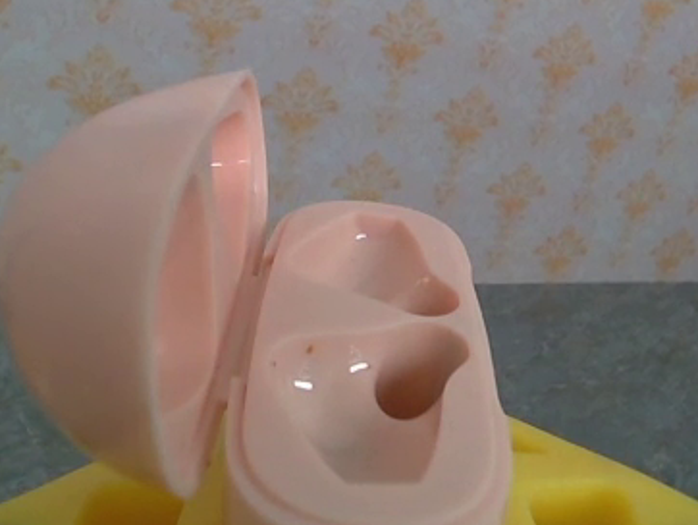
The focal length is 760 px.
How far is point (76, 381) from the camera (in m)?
0.056
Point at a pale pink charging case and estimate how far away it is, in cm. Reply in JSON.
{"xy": [147, 369], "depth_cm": 5.5}
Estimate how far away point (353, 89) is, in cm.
56.7
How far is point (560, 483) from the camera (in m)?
0.068
